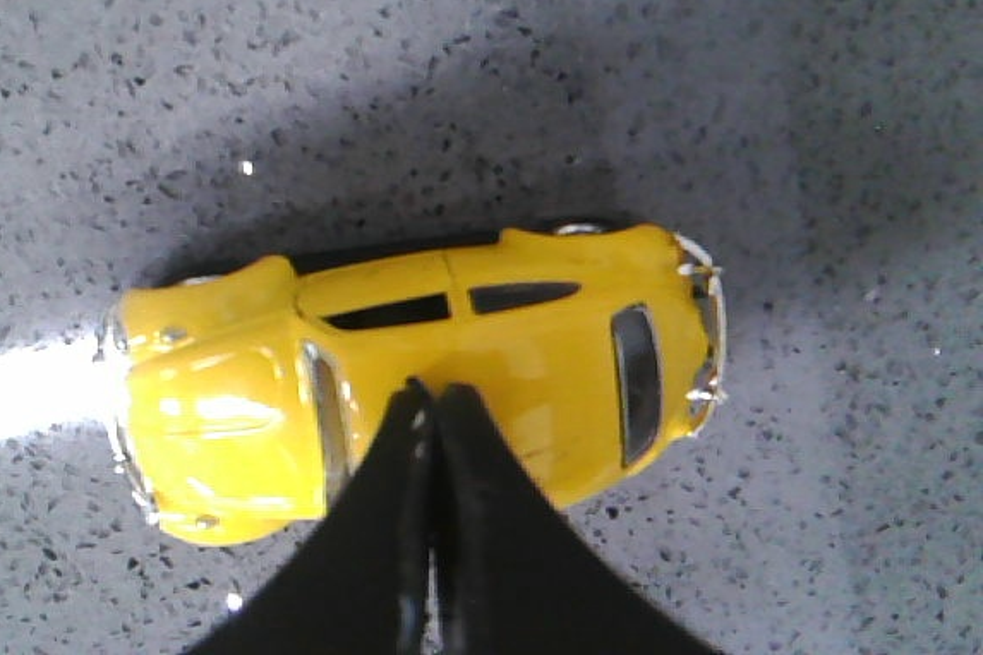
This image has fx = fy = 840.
Tell me the sideways offset of the yellow beetle @ [256, 376] relative to the end effector. [millimetres] Roughly is fine. Say it as you would aloud.
Left: twenty-nine millimetres
How far must the end effector move forward until its tips are level with the yellow beetle @ [256, 376], in millimetres? Roughly is fine. Say it as you would aloud.
Fourteen millimetres
